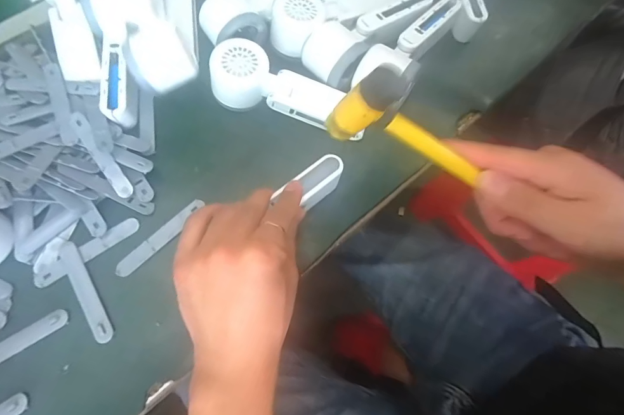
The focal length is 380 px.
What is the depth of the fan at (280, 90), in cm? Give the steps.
Edge pixels: (209, 58), (325, 123)
Physical size: about 13.5 cm
Size in the image = sqrt((325 - 209)^2 + (123 - 58)^2) = 133 px
Depth = focal length * physical size / size in the image = 380 * 13.5 / 133 = 38.6 cm
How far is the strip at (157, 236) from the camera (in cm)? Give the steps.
Edge pixels: (116, 274), (203, 202)
Physical size: about 10.4 cm
Size in the image = sqrt((203 - 116)^2 + (274 - 202)^2) = 113 px
Depth = focal length * physical size / size in the image = 380 * 10.4 / 113 = 35.0 cm
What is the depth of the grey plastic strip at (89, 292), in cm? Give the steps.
Edge pixels: (63, 242), (108, 342)
Physical size: about 9.5 cm
Size in the image = sqrt((108 - 63)^2 + (342 - 242)^2) = 110 px
Depth = focal length * physical size / size in the image = 380 * 9.5 / 110 = 32.8 cm
